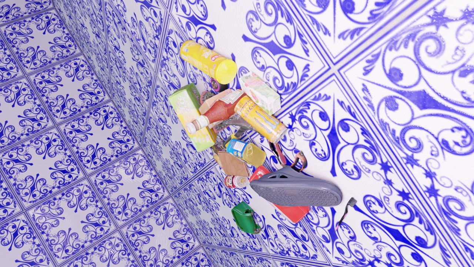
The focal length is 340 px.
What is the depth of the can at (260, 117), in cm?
91.0
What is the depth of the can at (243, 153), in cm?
107.2
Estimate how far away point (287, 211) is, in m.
1.024
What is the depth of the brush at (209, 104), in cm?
117.3
